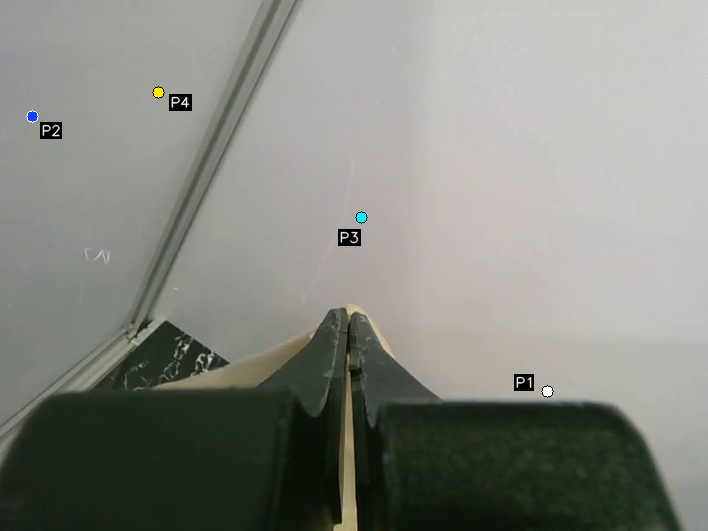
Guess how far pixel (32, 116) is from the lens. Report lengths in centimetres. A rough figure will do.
31

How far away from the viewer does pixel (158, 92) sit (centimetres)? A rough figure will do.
43

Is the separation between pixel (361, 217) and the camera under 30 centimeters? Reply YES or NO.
NO.

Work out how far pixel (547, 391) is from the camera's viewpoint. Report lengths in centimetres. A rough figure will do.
70

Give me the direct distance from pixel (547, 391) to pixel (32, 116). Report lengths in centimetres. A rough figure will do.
74

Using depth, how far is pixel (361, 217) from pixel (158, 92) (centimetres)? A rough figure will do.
31

